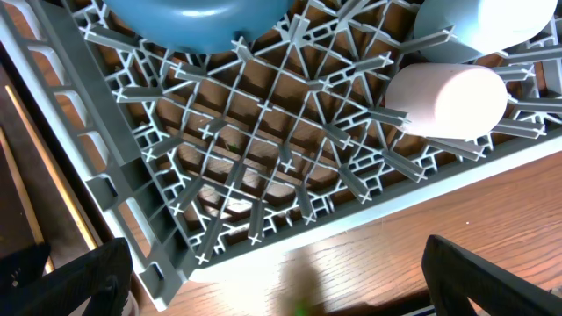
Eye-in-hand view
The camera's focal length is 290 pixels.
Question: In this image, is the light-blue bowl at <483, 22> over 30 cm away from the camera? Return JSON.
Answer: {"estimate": false}

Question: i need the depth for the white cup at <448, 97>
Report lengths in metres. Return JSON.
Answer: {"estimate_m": 0.219}

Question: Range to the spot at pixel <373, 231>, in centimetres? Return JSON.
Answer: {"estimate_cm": 36.3}

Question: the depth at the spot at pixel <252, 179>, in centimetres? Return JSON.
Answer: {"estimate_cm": 34.1}

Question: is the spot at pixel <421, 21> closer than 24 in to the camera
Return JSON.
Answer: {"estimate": true}

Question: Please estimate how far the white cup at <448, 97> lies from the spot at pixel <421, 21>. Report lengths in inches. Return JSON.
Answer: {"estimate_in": 3.8}

